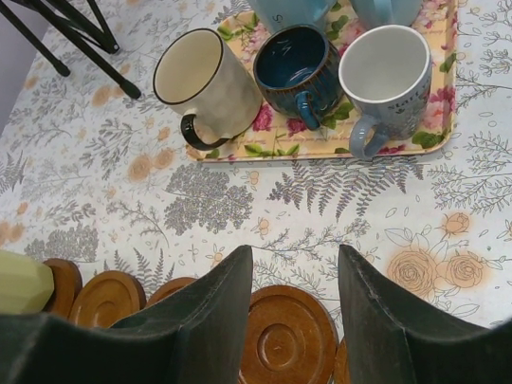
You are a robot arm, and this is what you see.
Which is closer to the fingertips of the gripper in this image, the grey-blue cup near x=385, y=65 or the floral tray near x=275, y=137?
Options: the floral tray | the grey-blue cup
the grey-blue cup
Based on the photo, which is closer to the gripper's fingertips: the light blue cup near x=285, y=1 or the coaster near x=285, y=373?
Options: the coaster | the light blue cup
the coaster
